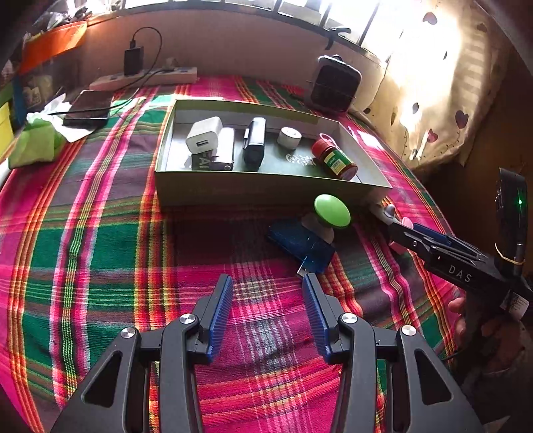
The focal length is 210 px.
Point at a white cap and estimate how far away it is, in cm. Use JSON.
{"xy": [288, 137], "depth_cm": 23.2}
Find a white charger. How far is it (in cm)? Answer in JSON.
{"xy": [204, 134], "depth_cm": 17.8}
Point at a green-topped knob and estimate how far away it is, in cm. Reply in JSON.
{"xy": [332, 211], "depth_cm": 15.5}
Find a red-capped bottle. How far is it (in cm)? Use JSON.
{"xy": [334, 162], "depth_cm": 21.5}
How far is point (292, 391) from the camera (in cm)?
9.6
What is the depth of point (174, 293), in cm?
11.5
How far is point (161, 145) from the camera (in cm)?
13.9
